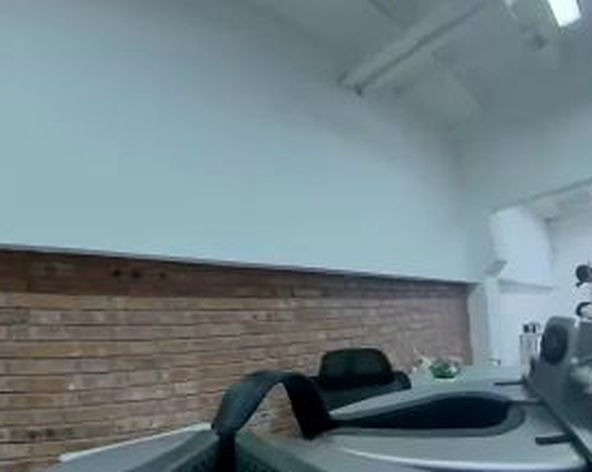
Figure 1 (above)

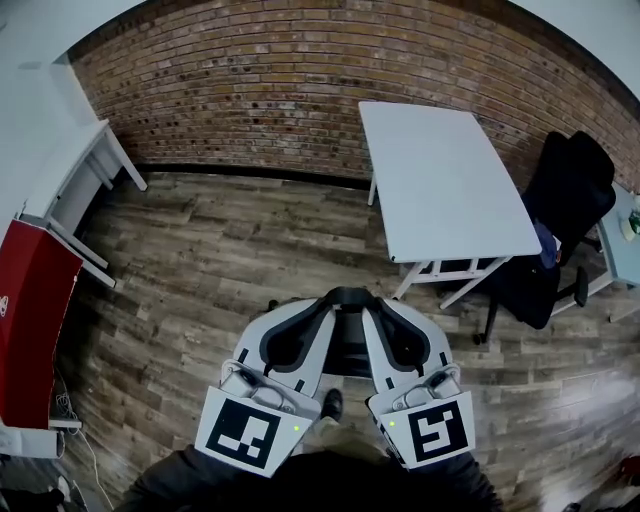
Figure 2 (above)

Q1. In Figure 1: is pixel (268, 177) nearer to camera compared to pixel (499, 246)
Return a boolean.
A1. true

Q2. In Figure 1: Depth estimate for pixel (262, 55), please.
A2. roughly 1.81 metres

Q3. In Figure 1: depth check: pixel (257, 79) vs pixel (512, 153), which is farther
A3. pixel (512, 153)

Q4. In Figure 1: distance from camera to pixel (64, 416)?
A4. roughly 0.84 metres

